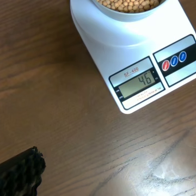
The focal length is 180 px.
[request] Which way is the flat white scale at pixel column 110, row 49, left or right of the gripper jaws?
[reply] left
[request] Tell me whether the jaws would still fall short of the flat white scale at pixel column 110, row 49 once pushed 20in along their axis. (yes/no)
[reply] no
